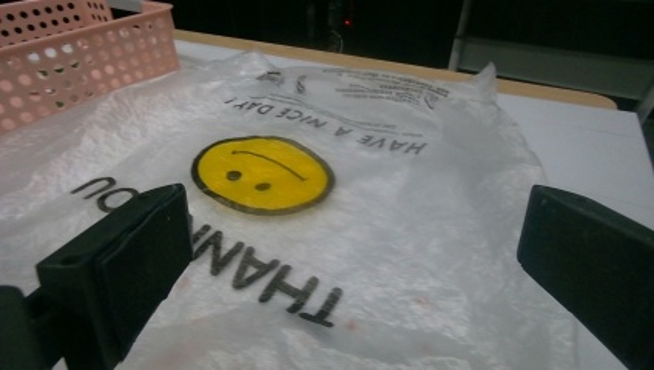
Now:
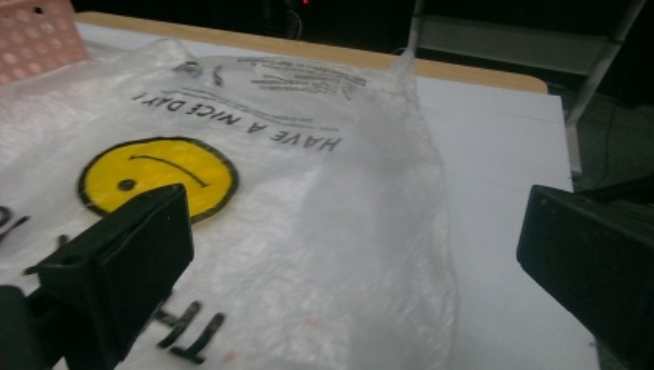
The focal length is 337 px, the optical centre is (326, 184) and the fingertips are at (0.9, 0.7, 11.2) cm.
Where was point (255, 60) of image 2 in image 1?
[340, 71]
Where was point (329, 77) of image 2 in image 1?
[412, 88]
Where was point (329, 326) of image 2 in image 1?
[443, 303]
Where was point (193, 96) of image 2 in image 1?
[280, 101]
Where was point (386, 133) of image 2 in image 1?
[472, 139]
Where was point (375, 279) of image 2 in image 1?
[483, 265]
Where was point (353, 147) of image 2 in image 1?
[440, 151]
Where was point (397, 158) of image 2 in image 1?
[491, 160]
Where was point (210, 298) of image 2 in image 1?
[325, 275]
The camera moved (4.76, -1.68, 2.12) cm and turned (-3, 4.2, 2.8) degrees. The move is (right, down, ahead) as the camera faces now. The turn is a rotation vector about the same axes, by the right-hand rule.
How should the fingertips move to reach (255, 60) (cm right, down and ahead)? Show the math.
Match in image 1: (340, 71)
Lens distortion: small
With the camera's turn undone = (340, 71) rotated by (3, -4.2, -2.8) degrees = (309, 51)
Shift in x = 309 - 255 = 54 px
Pixels from centre = 309 - 326 = -17 px
Depth = (focal length × move right - pixels from centre × move ahead) / shift = (337 × 4.76 - (-17) × 2.12) / 54 = (1604.12 - (-36.04)) / 54 = 1640.16 / 54 = 30.4 cm
Right of the camera = (x - centre x) × depth / focal length = (255 - 326) × 30.4 / 337 = -6.4 cm
Down from the camera = (y - centre y) × depth / focal length = (60 - 184) × 30.4 / 337 = -11.2 cm
From the fingertips = (right, down, depth) - fingertips = (-6.4, -11.2, 30.4) - (0.9, 0.7, 11.2) = (-7.3, -11.9, 19.2) cm
Between the fingers? no
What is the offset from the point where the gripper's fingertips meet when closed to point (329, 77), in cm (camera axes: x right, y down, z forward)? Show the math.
Match in image 1: (412, 88)
Lens distortion: small
With the camera's turn undone = (412, 88) rotated by (3, -4.2, -2.8) degrees = (382, 67)
Shift in x = 382 - 329 = 53 px
Pixels from centre = 382 - 326 = 56 px
Depth = (focal length × move right - pixels from centre × move ahead) / shift = (337 × 4.76 - 56 × 2.12) / 53 = (1604.12 - 118.72) / 53 = 1485.4 / 53 = 28.0 cm
Right of the camera = (x - centre x) × depth / focal length = (329 - 326) × 28.0 / 337 = 0.2 cm
Down from the camera = (y - centre y) × depth / focal length = (77 - 184) × 28.0 / 337 = -8.9 cm
From the fingertips = (right, down, depth) - fingertips = (0.2, -8.9, 28.0) - (0.9, 0.7, 11.2) = (-0.7, -9.6, 16.8) cm
Between the fingers? no
